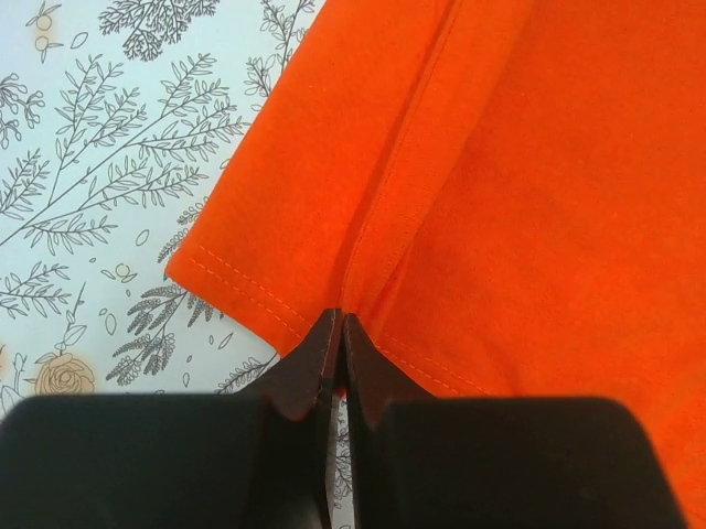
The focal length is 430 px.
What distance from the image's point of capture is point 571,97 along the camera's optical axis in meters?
0.17

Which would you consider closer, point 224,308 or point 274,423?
point 274,423

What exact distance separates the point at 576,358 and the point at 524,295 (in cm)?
3.3

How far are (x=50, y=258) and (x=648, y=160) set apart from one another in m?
0.25

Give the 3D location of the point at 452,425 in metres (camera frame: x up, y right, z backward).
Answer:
(-0.012, 0.008, -0.032)

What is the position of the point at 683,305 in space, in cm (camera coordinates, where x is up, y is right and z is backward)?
(-1.5, 13.4, -16.9)

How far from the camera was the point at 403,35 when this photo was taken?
0.543 feet

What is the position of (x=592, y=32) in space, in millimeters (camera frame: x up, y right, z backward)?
(94, 99, -169)

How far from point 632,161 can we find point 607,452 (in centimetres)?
17.7

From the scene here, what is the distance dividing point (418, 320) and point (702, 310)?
0.11 m

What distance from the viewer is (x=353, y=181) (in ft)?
0.55

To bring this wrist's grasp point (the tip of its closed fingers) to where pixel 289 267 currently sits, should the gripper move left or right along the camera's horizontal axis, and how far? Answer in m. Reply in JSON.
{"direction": "left", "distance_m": 0.020}

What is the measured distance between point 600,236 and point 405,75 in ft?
0.33

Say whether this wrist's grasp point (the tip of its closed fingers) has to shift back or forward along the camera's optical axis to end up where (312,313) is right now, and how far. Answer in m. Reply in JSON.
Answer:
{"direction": "forward", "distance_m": 0.019}

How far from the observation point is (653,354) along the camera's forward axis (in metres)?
0.17

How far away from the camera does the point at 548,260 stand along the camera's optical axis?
17.1 cm

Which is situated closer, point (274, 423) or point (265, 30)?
point (274, 423)

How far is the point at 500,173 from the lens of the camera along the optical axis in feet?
0.56

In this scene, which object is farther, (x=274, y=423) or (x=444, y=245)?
(x=444, y=245)

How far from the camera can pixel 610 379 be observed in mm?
170

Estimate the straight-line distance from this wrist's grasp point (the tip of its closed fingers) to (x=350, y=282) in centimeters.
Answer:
2.1

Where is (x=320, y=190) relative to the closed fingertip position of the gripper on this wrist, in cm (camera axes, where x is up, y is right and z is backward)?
(4.8, -0.8, -1.9)

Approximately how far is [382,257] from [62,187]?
14.0cm

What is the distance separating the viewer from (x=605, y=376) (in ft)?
0.56

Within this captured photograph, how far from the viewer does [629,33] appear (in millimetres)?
169
